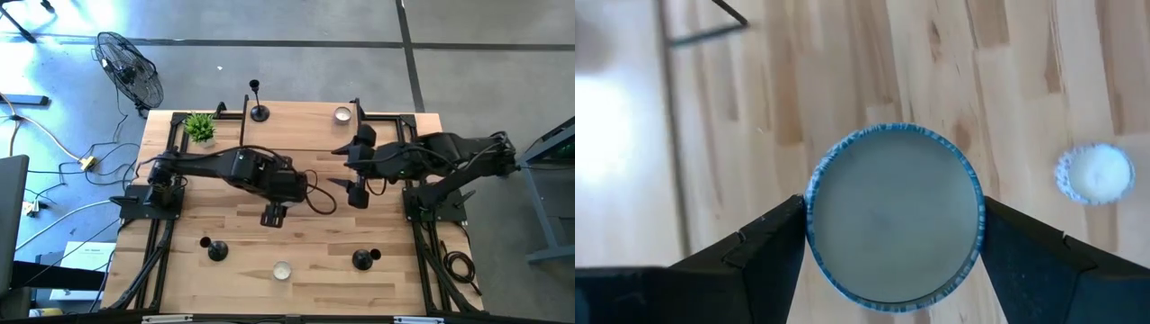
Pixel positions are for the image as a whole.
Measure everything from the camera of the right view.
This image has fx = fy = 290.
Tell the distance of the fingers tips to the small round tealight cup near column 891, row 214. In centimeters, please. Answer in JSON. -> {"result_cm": 1.0}
